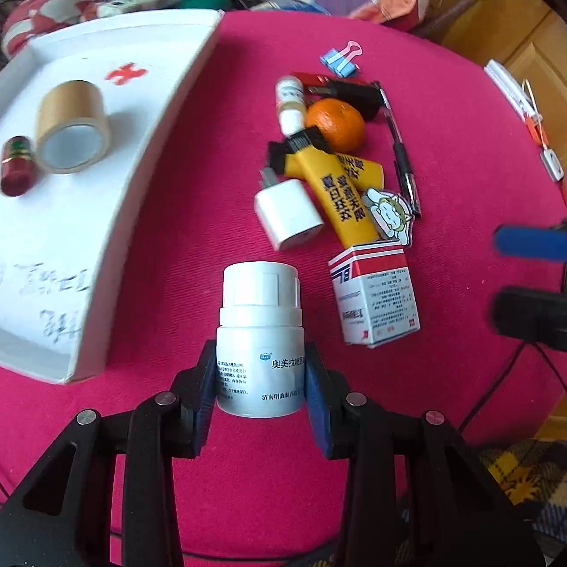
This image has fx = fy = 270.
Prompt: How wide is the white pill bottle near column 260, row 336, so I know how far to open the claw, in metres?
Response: 0.033 metres.

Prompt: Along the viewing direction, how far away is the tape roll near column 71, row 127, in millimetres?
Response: 106 millimetres.

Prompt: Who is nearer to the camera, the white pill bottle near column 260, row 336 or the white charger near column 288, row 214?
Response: The white pill bottle.

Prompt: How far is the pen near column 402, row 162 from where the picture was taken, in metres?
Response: 0.164 metres.

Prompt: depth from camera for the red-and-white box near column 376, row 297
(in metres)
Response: 0.119 metres.

